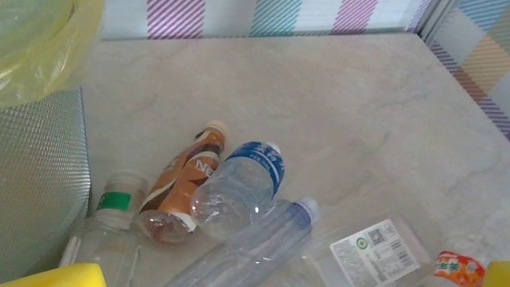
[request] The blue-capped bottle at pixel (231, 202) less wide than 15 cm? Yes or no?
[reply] Yes
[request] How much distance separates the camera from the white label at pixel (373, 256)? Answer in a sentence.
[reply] It's 39.0 cm away.
